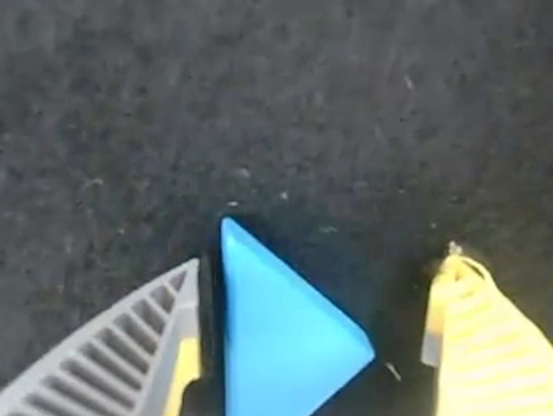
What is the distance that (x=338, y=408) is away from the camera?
134 mm

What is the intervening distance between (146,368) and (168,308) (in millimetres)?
14

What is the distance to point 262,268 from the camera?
109mm

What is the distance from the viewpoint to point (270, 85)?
104 mm

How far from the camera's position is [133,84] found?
0.103 meters

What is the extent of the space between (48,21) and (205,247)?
0.137 ft

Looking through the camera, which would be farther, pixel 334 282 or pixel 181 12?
pixel 334 282

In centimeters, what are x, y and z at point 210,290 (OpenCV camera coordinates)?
(-1.1, 1.3, 11.8)

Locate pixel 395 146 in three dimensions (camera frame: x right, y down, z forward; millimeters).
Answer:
(18, -9, 110)

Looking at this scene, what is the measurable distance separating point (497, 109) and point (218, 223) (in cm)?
4.6

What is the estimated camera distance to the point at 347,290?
122 millimetres

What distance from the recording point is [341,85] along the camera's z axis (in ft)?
0.345

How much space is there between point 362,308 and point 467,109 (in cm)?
3.8

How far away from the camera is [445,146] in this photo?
0.111m

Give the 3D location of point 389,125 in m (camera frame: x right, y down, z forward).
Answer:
(0.017, -0.012, 0.109)

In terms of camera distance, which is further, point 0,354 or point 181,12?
point 0,354

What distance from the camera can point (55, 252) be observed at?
0.377ft

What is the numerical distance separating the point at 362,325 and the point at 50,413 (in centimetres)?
5.6

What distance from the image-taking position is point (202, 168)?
0.110 meters
